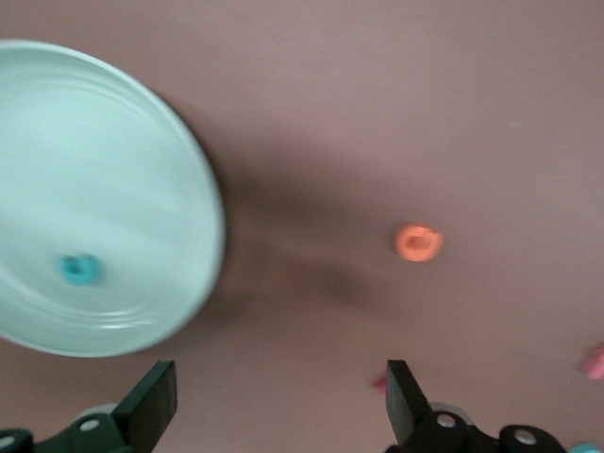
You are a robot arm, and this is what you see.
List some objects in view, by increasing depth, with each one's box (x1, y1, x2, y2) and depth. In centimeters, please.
- light green plate: [0, 41, 225, 357]; 24.7 cm
- orange ring: [394, 224, 444, 261]; 24.9 cm
- blue ring: [59, 255, 101, 286]; 25.4 cm

